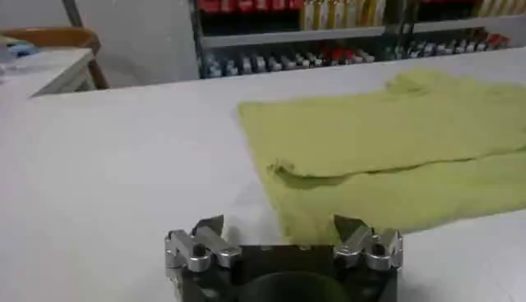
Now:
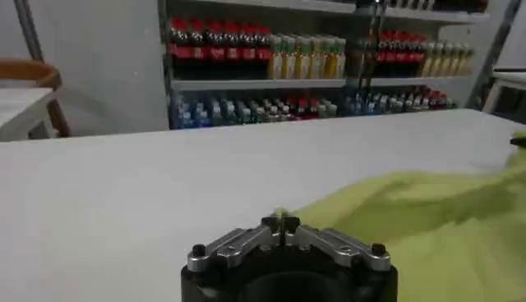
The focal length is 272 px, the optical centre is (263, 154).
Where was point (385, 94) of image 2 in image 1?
[432, 42]
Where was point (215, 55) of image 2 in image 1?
[243, 7]
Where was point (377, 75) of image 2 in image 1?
[422, 19]
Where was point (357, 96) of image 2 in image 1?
[397, 46]
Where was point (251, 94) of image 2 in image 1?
[283, 49]
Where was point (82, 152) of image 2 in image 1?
[117, 101]
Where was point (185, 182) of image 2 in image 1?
[210, 124]
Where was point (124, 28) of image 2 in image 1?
out of view
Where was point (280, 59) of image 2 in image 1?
[312, 7]
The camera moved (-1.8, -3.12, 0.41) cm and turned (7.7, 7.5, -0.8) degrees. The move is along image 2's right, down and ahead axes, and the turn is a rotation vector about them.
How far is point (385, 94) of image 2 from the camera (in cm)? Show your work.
In image 1: (432, 42)
Lens distortion: small
Without the rotation = (432, 42) rotated by (-7.7, -7.5, 0.8) degrees = (381, 90)
Shift in x = 381 − 385 = -4 px, too small to triangulate
Depth ≈ 174.8 cm
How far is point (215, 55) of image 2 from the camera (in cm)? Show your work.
In image 1: (243, 7)
Lens distortion: small
Without the rotation = (243, 7) rotated by (-7.7, -7.5, 0.8) degrees = (211, 49)
Shift in y = 49 − 55 = -6 px, too small to triangulate
Depth ≈ 118.6 cm
